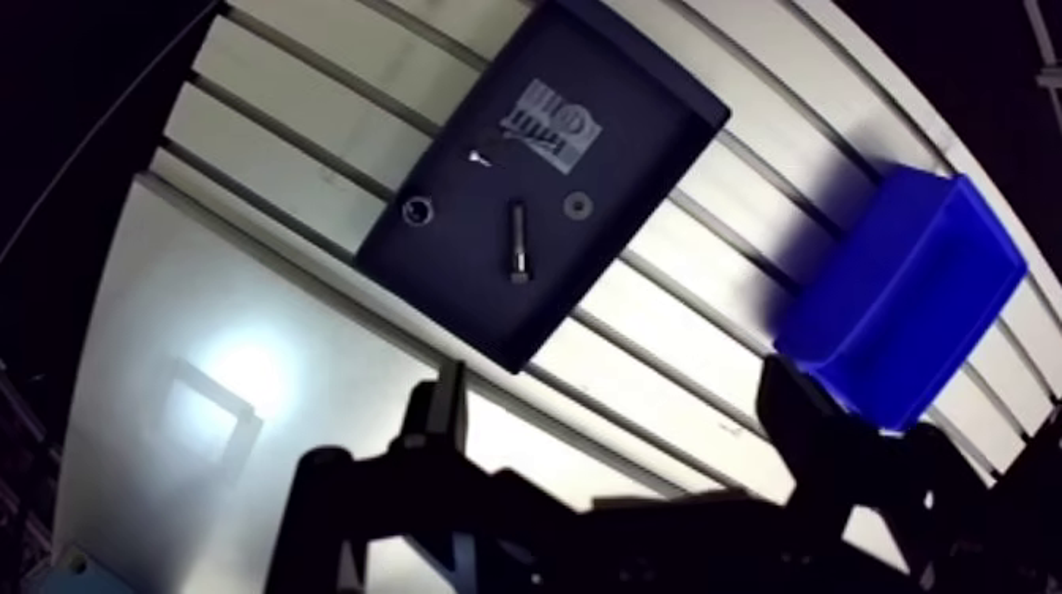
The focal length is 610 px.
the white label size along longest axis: 5.1 cm
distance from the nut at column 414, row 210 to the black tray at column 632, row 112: 14.5 cm
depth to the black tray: 34.7 cm
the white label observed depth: 34.8 cm
